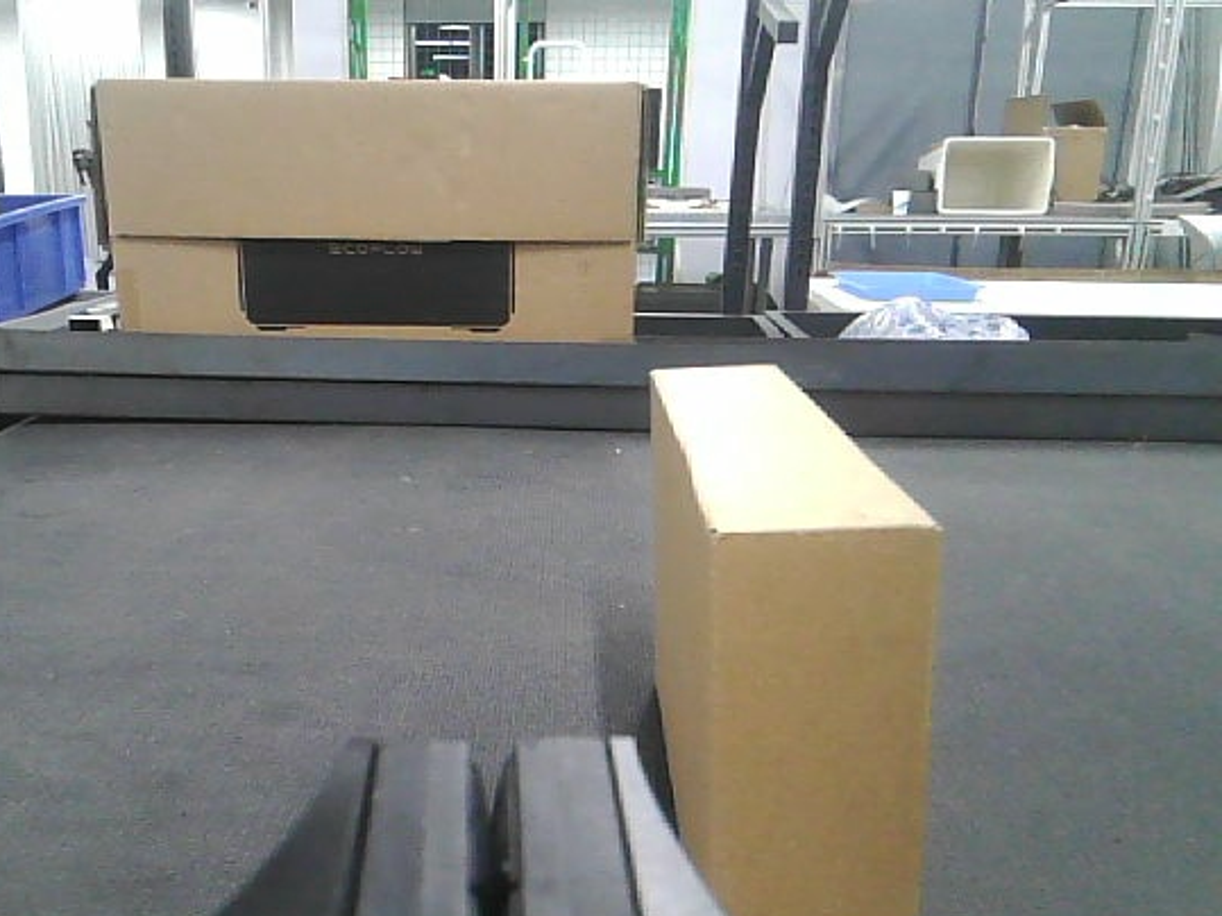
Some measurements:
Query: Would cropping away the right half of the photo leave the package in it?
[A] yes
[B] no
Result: [A] yes
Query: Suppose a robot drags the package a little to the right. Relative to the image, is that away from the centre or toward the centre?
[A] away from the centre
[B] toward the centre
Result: [B] toward the centre
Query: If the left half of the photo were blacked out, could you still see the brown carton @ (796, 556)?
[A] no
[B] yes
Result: [B] yes
